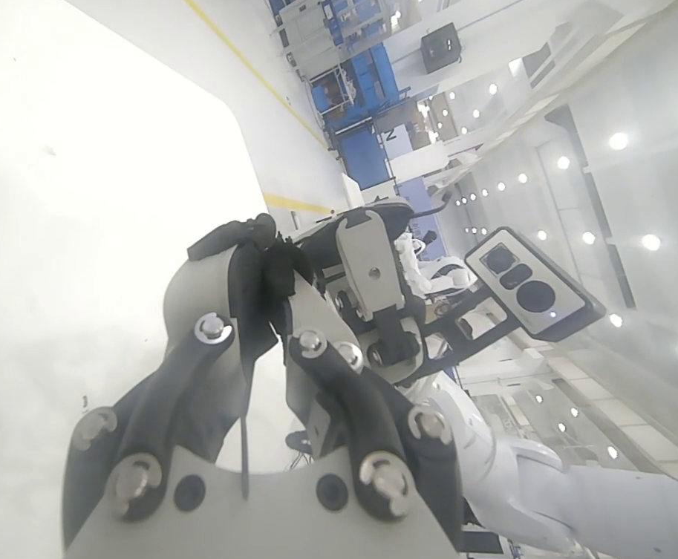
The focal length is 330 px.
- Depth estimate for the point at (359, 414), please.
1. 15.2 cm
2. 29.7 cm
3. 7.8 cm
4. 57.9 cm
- 3.
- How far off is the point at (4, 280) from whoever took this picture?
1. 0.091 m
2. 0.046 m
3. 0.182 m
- 3.
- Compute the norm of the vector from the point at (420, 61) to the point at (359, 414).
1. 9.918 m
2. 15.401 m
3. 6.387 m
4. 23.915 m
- 3.
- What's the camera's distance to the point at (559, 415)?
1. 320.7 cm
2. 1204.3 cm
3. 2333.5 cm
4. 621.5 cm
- 4.
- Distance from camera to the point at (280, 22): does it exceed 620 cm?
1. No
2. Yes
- 1.
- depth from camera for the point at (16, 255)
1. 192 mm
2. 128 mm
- 1.
